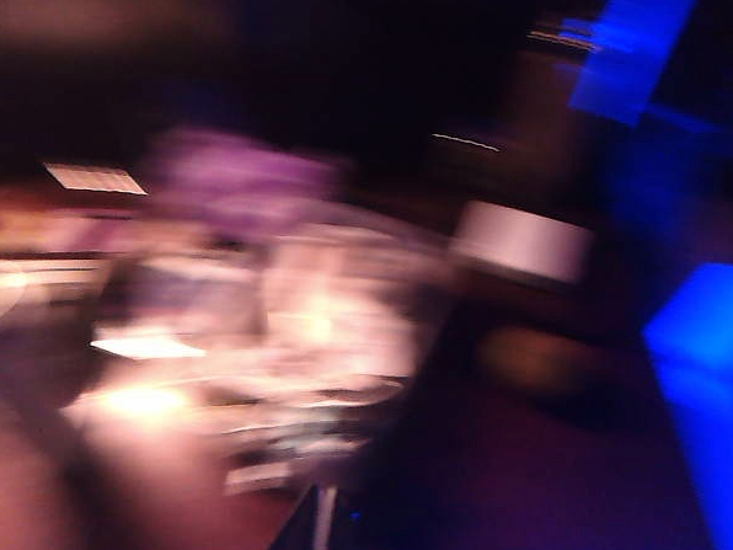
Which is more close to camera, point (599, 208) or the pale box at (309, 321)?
pale box at (309, 321)
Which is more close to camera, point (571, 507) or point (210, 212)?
point (571, 507)
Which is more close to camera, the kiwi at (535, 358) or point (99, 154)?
kiwi at (535, 358)
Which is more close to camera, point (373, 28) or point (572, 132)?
point (572, 132)
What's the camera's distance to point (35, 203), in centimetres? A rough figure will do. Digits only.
61
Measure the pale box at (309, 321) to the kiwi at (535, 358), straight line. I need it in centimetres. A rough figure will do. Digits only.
22
